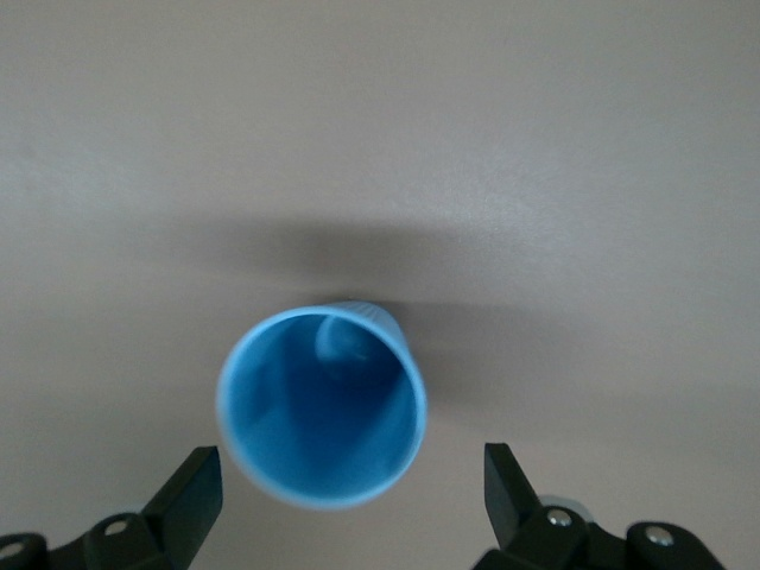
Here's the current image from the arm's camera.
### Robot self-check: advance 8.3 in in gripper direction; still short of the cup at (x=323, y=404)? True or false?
false

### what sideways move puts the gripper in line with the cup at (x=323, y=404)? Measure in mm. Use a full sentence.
Measured sideways from the fingers, the position of the cup at (x=323, y=404) is 22 mm left.

